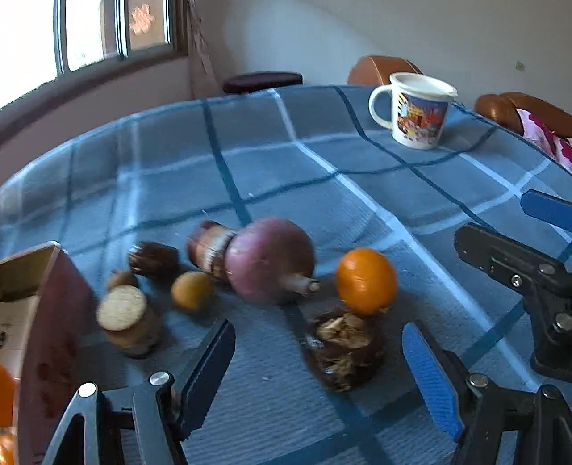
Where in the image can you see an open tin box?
[47, 282]

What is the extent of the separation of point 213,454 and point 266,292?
0.091m

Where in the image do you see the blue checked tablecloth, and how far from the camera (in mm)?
[270,166], 301 mm

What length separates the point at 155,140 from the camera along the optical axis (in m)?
0.321

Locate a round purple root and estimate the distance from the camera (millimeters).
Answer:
[270,260], 140 millimeters

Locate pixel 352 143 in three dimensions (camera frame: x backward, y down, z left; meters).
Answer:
(-0.353, -0.122, -0.087)

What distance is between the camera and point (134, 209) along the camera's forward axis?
0.811 ft

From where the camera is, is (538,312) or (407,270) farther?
(407,270)

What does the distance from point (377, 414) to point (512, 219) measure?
250mm

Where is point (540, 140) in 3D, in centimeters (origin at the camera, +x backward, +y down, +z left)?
(-134.6, -77.6, -193.8)

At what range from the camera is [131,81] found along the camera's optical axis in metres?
1.341

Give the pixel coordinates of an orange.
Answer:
(366,282)

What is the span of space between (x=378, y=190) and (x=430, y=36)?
2.486 meters

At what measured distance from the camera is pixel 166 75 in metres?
1.684

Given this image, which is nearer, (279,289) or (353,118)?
(279,289)

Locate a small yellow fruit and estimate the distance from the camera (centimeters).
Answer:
[192,291], 15.4 centimeters

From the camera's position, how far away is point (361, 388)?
0.121m

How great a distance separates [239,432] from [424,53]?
105.87 inches

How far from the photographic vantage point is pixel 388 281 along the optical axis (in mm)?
143

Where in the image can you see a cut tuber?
[127,318]

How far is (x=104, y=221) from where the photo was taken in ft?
0.803

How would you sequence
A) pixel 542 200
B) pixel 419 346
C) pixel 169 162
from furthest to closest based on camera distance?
pixel 169 162 > pixel 542 200 > pixel 419 346

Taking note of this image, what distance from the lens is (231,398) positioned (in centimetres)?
12.0
